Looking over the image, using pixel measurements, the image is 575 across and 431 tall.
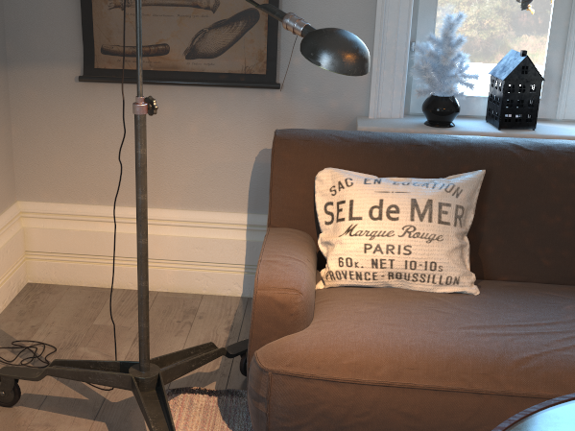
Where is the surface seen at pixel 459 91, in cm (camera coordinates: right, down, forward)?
(65, -47, 331)

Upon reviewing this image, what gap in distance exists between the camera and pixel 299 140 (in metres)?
2.77

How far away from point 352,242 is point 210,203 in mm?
1027

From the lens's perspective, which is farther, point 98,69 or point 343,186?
point 98,69

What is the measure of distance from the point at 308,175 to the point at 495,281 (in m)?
0.68

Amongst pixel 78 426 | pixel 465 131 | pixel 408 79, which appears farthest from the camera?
pixel 408 79

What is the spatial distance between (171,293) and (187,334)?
388 millimetres

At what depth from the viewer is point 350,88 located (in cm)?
328

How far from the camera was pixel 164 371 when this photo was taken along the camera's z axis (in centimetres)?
252

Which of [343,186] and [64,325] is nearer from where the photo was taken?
[343,186]

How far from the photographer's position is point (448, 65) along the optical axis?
3113 millimetres

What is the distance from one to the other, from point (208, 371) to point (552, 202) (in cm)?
126

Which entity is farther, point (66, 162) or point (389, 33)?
point (66, 162)

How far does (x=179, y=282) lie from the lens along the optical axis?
354 centimetres

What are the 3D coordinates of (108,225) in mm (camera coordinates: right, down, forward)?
(-741, 40, 3492)

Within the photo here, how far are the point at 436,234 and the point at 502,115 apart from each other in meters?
0.77

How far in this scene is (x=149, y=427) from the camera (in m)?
2.30

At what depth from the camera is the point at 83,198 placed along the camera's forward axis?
3.49 meters

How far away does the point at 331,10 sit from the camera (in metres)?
3.19

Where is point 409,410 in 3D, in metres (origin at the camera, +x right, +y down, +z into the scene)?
(0.31, 0.49, 2.19)

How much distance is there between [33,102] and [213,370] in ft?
4.35

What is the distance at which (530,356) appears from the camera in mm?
2230

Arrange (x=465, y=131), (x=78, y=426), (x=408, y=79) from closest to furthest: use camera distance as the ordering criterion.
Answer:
(x=78, y=426)
(x=465, y=131)
(x=408, y=79)
